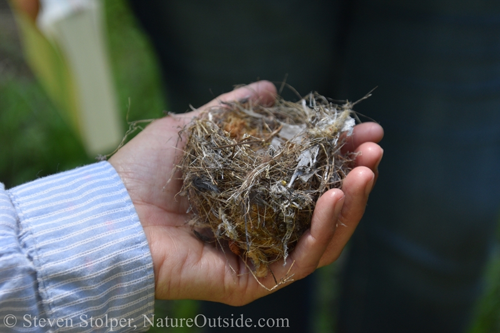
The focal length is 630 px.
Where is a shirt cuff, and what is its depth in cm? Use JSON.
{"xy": [87, 248], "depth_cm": 31.6}
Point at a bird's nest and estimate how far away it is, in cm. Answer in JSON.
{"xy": [264, 172], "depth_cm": 32.9}
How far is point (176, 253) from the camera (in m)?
0.34
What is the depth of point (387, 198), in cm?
44.9
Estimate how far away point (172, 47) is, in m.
0.46
